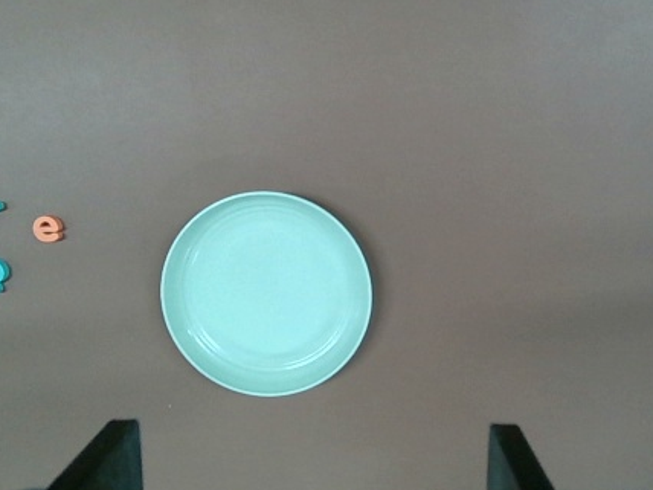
### Could you tell me how far to the left or right the plate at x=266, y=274 is from the fingers, in centimetres? Positive means left.
7.6

### what depth is the plate at
Answer in centimetres.
57.2

